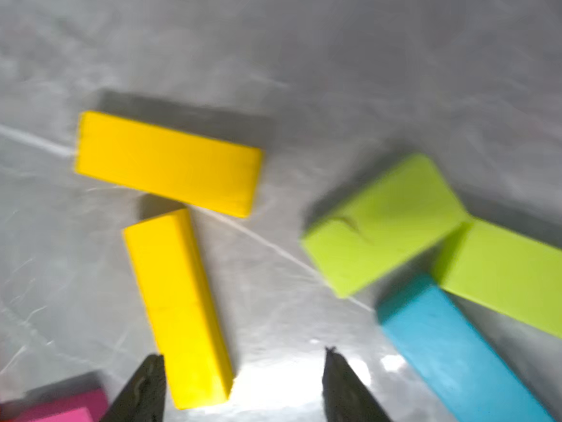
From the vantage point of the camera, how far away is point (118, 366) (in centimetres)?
18.1

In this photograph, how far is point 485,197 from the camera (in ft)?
0.506

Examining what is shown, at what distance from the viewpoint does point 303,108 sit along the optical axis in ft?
0.501

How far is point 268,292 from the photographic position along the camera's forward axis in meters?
0.166

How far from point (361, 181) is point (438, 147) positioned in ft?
0.112

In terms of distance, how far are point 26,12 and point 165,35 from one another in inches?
3.36

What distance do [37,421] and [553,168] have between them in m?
0.283

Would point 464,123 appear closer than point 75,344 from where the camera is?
Yes

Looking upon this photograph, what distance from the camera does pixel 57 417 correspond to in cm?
17.3

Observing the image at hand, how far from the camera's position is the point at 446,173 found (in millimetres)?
154

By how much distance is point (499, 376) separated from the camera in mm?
151

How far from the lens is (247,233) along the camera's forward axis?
6.41 inches

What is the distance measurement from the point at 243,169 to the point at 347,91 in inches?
2.26

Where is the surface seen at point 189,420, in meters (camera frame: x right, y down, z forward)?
(-0.052, 0.108, 0.181)

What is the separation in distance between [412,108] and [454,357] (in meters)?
0.099

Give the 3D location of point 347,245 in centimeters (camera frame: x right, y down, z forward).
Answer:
(2.7, 1.3, 14.7)

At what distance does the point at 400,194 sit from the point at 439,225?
1.9 cm

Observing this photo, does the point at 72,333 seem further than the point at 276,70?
Yes

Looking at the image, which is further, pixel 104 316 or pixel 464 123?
pixel 104 316

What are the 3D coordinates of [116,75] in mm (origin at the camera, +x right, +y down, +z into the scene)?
(-87, -67, 156)

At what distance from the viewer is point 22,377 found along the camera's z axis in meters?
0.189
